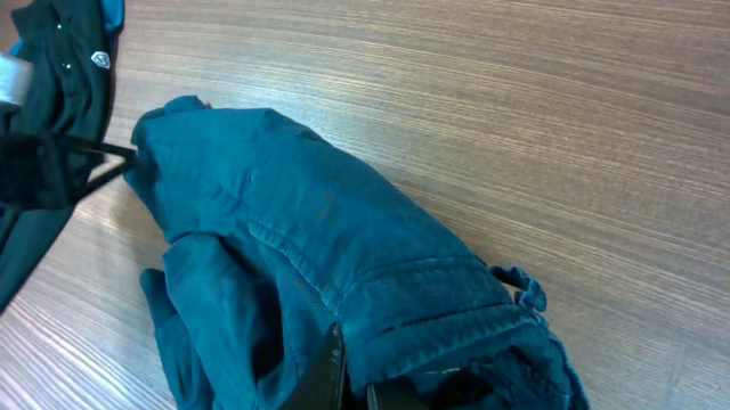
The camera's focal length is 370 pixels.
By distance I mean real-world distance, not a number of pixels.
The spot at (x=621, y=148) and the spot at (x=518, y=68) are 10.7 centimetres apart.
The spot at (x=697, y=132) and the spot at (x=387, y=154) are 24.0 centimetres apart.
The spot at (x=583, y=100) and the spot at (x=71, y=173) are 43.4 centimetres apart.
The range from the camera to the spot at (x=480, y=104) is 33.1 centimetres.
As far as I can tell, the spot at (x=583, y=100) is 30.5 centimetres from the camera.
The spot at (x=71, y=173) sits 30.9 centimetres from the camera.
In this image, the depth of the spot at (x=621, y=148) is roughly 28.9 centimetres.
